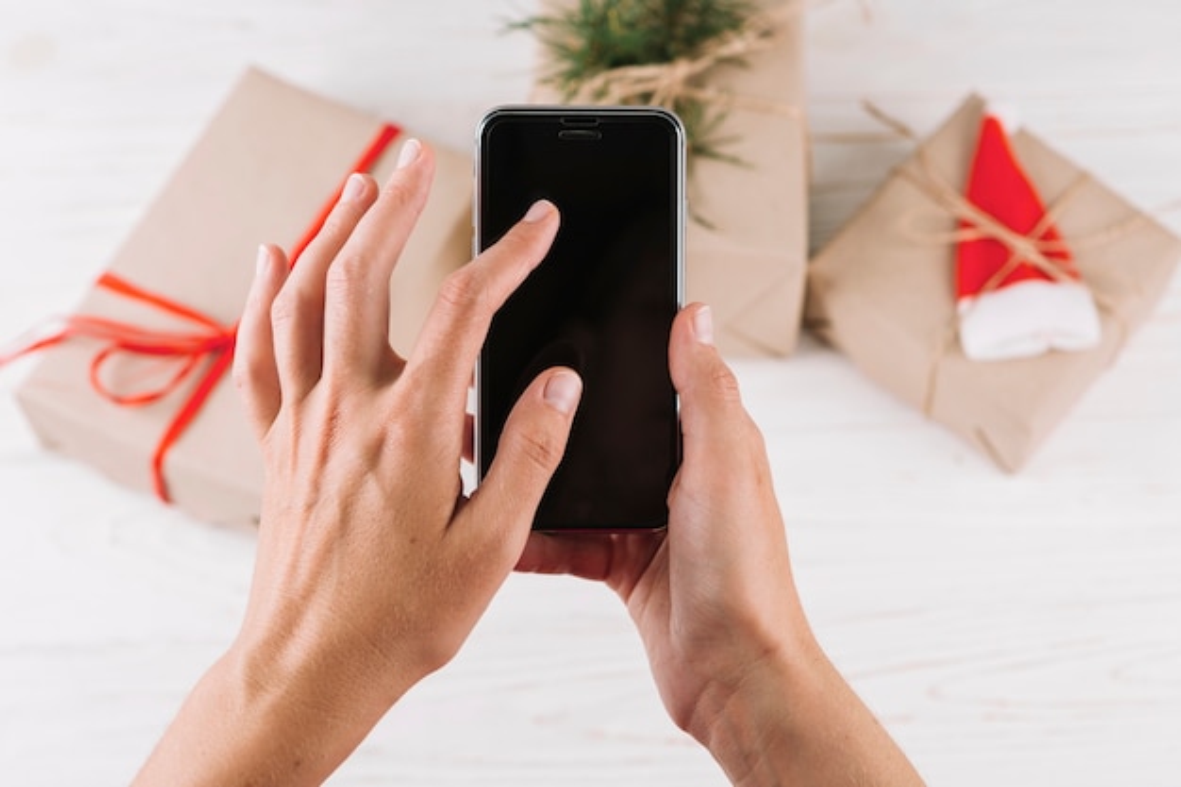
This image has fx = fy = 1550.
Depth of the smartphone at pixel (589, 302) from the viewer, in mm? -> Maybe 516 mm.
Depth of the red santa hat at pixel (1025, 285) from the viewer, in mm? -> Maybe 593 mm.
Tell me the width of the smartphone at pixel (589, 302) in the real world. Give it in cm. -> Somewhere near 5.9 cm.
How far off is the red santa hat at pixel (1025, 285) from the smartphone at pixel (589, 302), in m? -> approx 0.184 m
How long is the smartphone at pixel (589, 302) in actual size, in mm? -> Roughly 140 mm at its longest.
